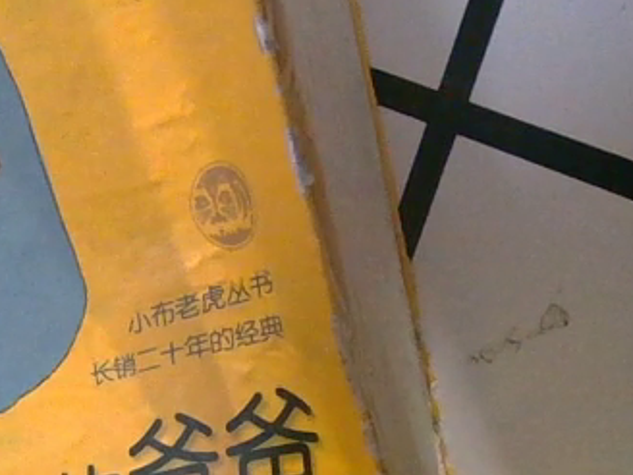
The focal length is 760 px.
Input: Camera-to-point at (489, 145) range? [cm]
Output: 8.8
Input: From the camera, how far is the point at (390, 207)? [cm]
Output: 9.3
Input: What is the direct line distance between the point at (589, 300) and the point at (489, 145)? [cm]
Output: 2.1
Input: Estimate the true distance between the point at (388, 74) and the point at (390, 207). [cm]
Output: 1.6
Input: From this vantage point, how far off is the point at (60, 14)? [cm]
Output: 8.8
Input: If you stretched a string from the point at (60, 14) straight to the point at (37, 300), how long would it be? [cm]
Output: 3.6
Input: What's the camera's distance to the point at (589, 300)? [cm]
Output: 8.6
